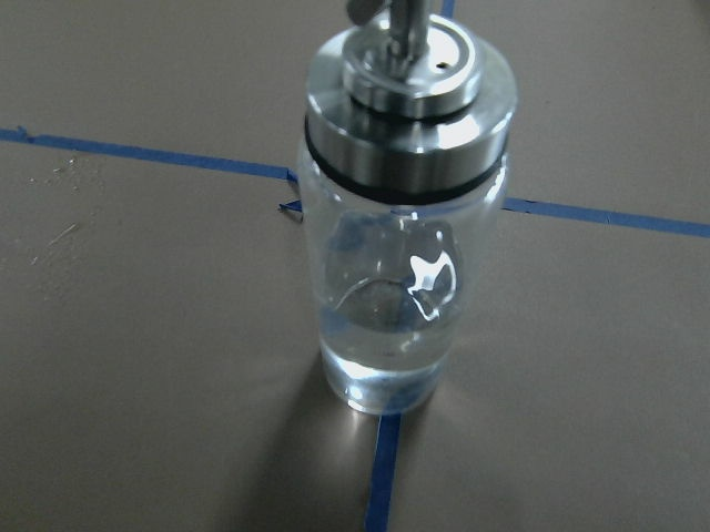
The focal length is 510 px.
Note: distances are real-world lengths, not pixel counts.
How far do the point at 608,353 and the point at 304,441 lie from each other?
160mm

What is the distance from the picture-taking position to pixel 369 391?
220mm

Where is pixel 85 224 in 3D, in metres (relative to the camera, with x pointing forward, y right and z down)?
(0.301, -0.159, -0.023)

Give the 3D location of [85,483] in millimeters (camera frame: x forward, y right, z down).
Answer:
(225, -119, 97)

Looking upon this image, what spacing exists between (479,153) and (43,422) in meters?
0.233

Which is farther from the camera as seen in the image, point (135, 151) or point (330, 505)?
point (135, 151)

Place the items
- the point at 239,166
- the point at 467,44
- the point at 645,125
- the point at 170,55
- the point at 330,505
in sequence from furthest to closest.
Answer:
the point at 170,55
the point at 645,125
the point at 239,166
the point at 330,505
the point at 467,44

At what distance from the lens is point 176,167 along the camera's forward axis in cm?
32.7

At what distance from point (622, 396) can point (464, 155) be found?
0.193 m

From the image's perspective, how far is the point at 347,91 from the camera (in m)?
0.119

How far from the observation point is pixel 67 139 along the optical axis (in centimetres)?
33.9

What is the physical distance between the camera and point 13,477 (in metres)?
0.225

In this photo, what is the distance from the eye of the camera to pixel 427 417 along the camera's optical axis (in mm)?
244

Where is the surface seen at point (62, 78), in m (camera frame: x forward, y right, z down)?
(0.372, -0.214, -0.136)

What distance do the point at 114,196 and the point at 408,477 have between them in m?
0.234

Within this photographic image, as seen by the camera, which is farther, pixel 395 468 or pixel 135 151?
pixel 135 151

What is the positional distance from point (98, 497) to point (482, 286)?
0.693 ft

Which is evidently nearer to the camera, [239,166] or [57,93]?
[239,166]

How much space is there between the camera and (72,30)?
0.404 meters

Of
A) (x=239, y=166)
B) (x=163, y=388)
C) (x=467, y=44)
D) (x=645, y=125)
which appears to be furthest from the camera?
(x=645, y=125)

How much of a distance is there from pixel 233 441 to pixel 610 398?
18.2 centimetres

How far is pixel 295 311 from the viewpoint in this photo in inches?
10.75

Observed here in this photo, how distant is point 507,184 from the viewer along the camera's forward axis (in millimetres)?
324
